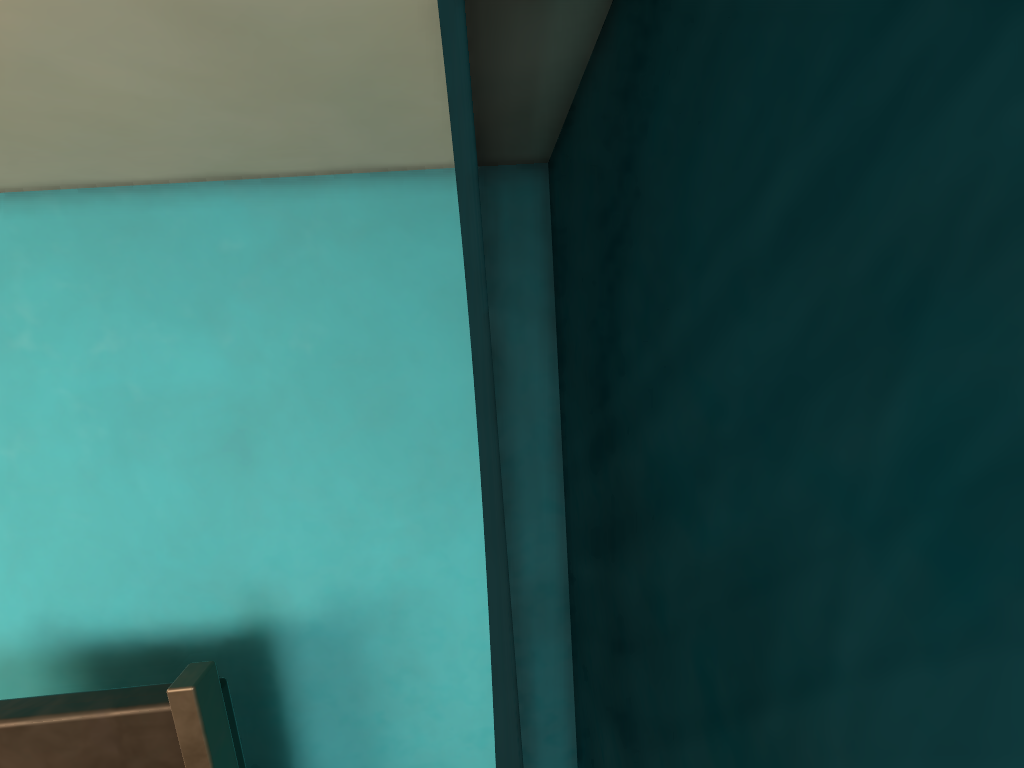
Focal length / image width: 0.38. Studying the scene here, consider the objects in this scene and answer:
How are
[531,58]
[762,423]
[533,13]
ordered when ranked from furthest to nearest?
[531,58], [533,13], [762,423]

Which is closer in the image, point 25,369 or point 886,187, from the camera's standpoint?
point 886,187

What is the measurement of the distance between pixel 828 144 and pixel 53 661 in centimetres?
137.2

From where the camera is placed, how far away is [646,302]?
31.9 centimetres

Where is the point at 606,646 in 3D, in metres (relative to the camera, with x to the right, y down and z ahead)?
(0.123, 0.342, 0.549)

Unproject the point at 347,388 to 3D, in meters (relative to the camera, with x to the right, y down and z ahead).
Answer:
(-0.300, 0.008, 0.767)

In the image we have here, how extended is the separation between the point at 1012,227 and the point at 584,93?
1.480 feet

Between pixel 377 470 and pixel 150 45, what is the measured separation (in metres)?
0.631

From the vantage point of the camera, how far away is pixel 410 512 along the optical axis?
81.4 cm

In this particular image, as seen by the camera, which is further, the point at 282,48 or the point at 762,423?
the point at 282,48

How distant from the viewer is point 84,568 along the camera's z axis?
0.799m

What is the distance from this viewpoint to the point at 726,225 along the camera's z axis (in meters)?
0.206

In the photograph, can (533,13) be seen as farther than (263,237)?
No

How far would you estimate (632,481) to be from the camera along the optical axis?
0.386 meters

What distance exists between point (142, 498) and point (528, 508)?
720mm

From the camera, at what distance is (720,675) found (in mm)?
247

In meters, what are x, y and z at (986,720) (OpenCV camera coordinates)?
(0.122, 0.086, 0.108)

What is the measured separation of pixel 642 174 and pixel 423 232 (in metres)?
0.499

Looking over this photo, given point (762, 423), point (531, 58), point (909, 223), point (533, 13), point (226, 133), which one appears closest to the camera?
point (909, 223)

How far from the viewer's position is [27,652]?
2.697ft

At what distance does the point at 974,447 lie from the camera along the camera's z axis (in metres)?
0.106

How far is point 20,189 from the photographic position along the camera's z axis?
67.4 centimetres

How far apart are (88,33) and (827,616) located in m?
0.617
